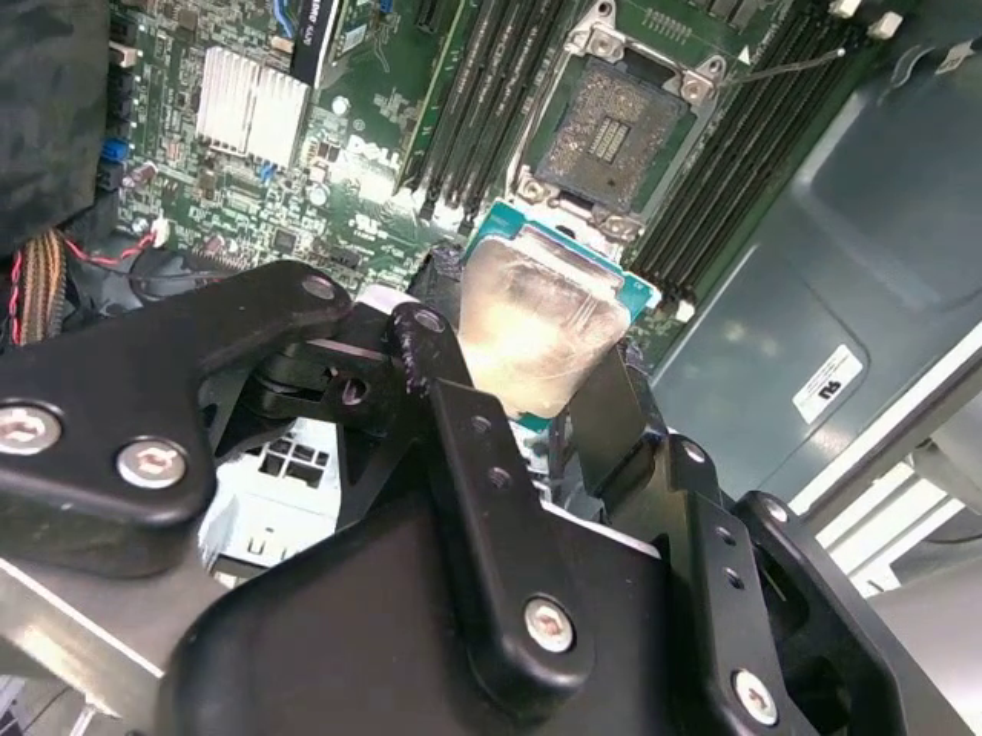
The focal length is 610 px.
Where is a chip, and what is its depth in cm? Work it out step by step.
Location: (622, 118)
Opposite edges: (584, 199), (640, 79)
Size in pixels = √((640 - 584)² + (199 - 79)²) = 132 px
True size ≈ 5.8 cm
Distance from the camera = focal length × true size / size in pixels = 610 × 5.8 / 132 = 26.8 cm
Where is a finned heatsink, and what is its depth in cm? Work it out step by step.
Location: (250, 114)
Opposite edges: (202, 94), (300, 119)
Size in pixels = √((300 - 202)² + (119 - 94)²) = 101 px
True size ≈ 4.4 cm
Distance from the camera = focal length × true size / size in pixels = 610 × 4.4 / 101 = 26.6 cm
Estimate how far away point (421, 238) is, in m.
0.318
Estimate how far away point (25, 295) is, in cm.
25.8
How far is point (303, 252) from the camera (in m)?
0.324
